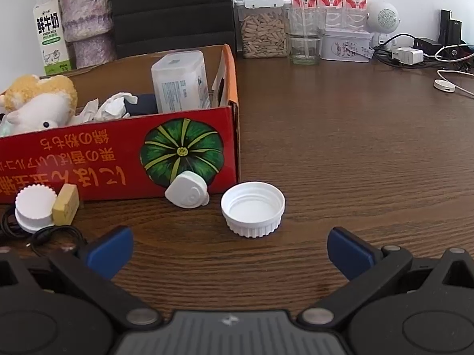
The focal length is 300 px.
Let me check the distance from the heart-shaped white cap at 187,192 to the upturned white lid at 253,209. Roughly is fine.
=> approx. 5 centimeters
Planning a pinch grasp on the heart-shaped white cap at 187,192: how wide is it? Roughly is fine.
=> approx. 3 centimeters
